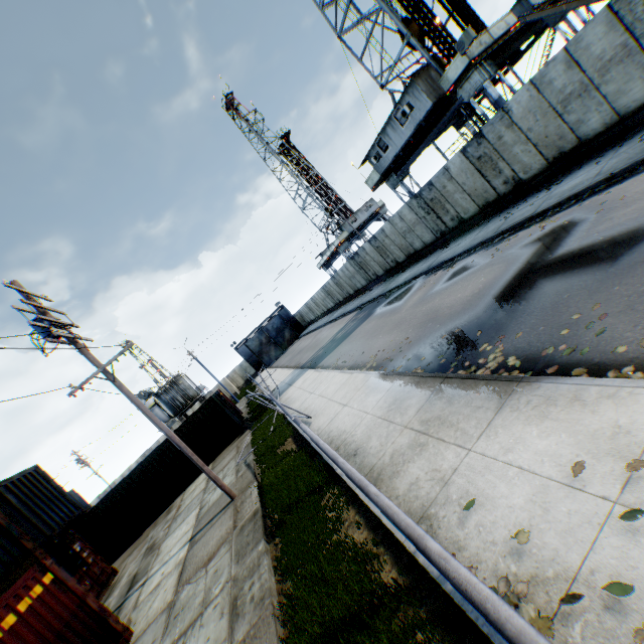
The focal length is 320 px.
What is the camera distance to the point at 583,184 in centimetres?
971

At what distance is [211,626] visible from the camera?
5859mm

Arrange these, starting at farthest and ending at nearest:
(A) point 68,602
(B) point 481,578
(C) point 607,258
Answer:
(A) point 68,602
(C) point 607,258
(B) point 481,578

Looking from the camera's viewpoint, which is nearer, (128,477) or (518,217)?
(518,217)

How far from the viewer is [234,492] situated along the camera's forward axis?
445 inches

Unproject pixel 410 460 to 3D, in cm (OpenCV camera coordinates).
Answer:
(147, 231, 538)

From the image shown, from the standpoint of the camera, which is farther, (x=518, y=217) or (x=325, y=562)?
(x=518, y=217)

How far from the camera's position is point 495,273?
991cm

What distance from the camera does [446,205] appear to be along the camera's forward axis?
17.3 meters

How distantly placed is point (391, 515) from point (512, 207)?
15.9m

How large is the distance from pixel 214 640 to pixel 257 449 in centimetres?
882

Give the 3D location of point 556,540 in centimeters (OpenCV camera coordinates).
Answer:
(210, 196, 288)

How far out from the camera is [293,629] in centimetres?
462

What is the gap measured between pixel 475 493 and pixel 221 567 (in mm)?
6557

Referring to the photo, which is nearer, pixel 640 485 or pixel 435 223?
pixel 640 485

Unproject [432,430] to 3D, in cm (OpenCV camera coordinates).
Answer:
(191, 188, 559)

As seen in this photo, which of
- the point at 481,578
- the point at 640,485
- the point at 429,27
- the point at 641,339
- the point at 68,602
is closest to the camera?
the point at 640,485

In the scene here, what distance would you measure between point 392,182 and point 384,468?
24844mm

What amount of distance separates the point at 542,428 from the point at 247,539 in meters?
6.95

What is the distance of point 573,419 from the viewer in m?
3.73

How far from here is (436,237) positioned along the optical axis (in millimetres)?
19562

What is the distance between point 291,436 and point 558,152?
48.9 feet

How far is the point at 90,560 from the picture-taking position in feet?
47.0
